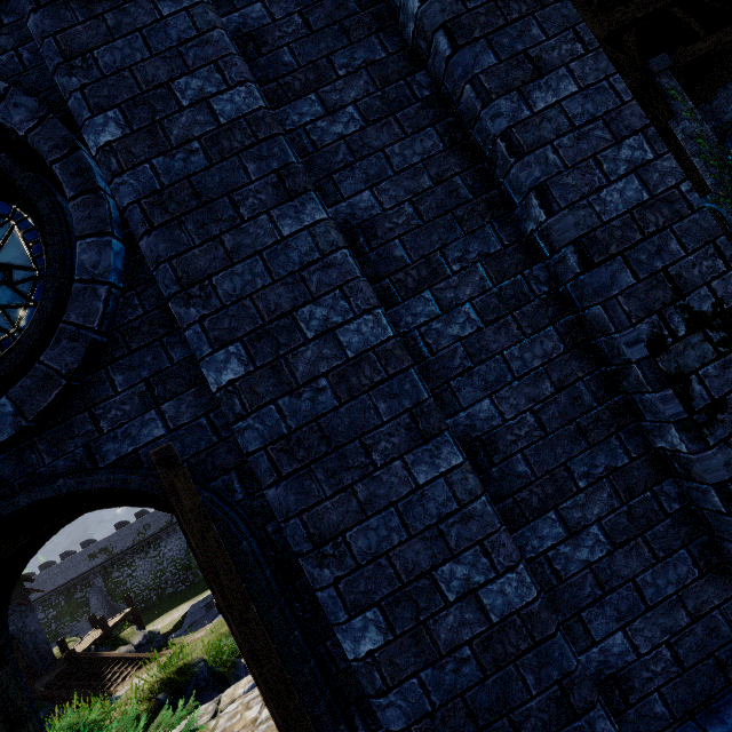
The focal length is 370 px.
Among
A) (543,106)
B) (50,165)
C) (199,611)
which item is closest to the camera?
(543,106)

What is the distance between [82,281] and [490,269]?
2.48 meters

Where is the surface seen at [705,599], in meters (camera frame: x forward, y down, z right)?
(2.12, 1.35, 1.96)

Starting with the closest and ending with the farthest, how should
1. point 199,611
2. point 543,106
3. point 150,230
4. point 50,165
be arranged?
1. point 150,230
2. point 543,106
3. point 50,165
4. point 199,611

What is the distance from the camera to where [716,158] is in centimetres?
1034

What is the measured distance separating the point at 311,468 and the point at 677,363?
2.02 meters

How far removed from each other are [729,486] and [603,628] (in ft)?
3.40

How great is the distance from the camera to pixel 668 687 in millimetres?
2061

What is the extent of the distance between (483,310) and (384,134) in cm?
131

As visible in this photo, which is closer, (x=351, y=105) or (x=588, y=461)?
(x=588, y=461)

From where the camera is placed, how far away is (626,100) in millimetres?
2119

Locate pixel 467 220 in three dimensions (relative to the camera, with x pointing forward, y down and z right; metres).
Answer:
(2.32, -0.92, 0.64)

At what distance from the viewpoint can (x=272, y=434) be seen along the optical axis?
1.86 m

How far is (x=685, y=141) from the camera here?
35.3 feet

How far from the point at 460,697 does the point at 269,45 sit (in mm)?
3917

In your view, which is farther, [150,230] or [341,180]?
[341,180]

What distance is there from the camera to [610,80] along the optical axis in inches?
83.8

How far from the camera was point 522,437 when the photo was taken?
2186 mm

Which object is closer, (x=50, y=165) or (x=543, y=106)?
(x=543, y=106)

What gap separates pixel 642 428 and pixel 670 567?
2.65 feet

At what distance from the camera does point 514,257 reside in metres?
2.30

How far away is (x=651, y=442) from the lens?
7.21ft

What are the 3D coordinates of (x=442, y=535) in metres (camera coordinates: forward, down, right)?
(1.83, 0.85, 0.38)
